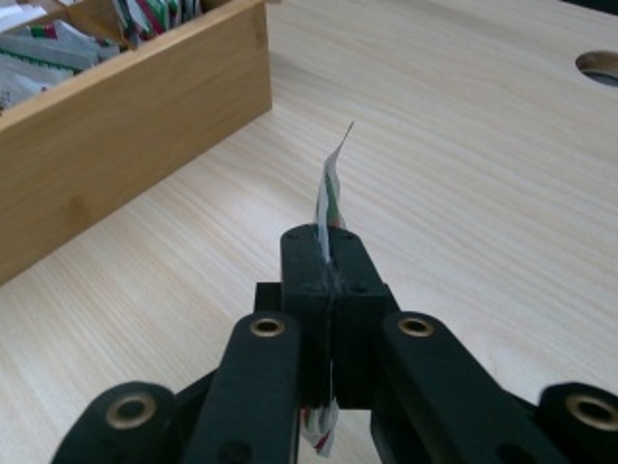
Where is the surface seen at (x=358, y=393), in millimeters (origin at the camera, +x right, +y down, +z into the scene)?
(10, 32, 83)

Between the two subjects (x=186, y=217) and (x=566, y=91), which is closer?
(x=186, y=217)

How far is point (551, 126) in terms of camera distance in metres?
0.284

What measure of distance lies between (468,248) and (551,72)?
189 millimetres

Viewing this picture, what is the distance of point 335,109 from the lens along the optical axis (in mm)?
293

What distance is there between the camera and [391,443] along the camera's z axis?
0.233 feet

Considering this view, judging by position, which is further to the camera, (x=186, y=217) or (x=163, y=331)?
(x=186, y=217)

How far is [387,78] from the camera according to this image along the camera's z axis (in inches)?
12.46

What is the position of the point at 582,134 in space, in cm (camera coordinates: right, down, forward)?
(17.4, -6.2, 28.0)

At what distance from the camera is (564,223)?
23.4cm

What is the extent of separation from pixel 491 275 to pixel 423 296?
37mm

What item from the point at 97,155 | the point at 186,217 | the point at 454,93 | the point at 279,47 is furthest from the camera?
the point at 279,47

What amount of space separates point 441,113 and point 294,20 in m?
0.168

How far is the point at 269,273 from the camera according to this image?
8.24 inches

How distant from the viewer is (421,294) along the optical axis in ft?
0.672

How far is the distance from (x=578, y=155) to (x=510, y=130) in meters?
0.041

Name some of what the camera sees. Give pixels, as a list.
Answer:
- thin white sachet (329, 190)

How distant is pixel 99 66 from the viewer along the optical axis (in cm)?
18.9
